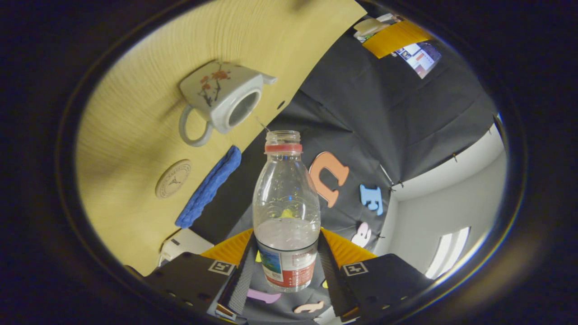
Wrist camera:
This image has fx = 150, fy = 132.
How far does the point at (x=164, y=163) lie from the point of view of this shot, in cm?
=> 17.1 cm
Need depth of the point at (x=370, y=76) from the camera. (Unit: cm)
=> 75.6 cm
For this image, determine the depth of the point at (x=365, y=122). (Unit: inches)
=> 40.1 in
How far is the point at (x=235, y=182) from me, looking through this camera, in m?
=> 0.664 m
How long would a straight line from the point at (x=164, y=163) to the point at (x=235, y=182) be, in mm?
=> 505 mm
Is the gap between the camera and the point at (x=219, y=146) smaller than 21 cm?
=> No
